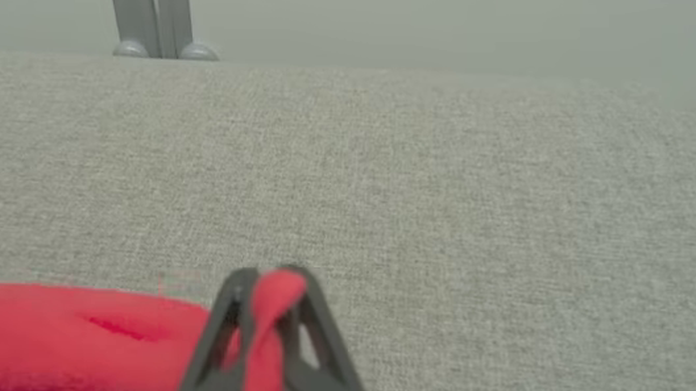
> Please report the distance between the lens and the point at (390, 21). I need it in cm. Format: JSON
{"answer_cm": 60.9}
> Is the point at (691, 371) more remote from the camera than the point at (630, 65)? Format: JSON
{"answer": false}
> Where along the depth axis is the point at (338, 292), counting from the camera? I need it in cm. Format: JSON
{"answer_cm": 19.6}
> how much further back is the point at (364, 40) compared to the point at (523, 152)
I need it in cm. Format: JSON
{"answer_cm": 34.8}
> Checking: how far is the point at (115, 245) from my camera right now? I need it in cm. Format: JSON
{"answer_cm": 20.3}
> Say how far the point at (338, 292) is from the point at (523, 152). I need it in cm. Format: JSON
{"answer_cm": 11.5}
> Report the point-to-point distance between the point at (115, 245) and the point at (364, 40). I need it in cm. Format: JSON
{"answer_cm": 45.6}
